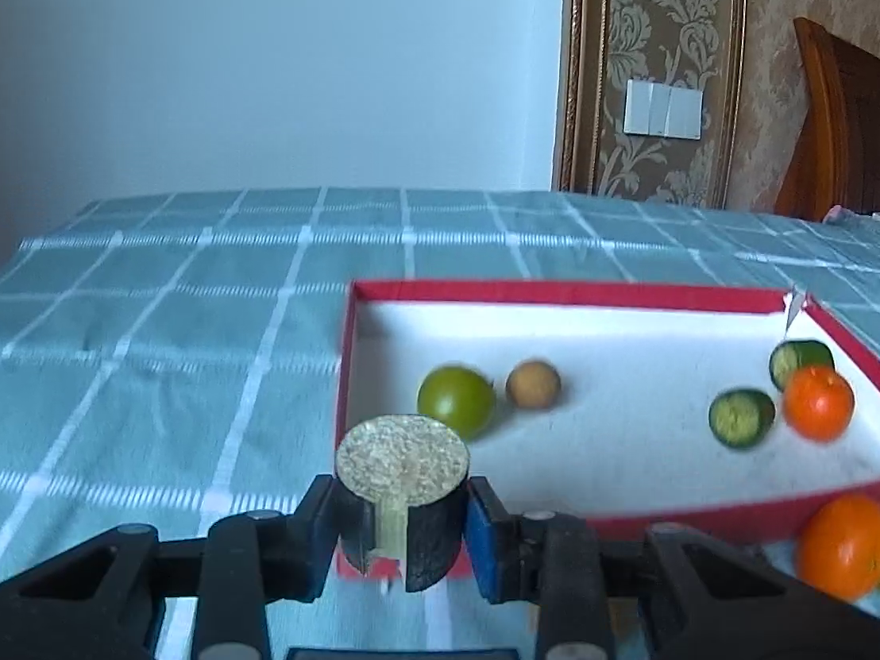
1. If a pointer moved straight across the picture from right to left, would it pass the orange located at (816, 399) before the tan round fruit located at (533, 384)?
Yes
2. So that the arms' paths don't cross, which object should the left-hand arm in the image handle, the orange located at (816, 399) or the tan round fruit located at (533, 384)?
The tan round fruit
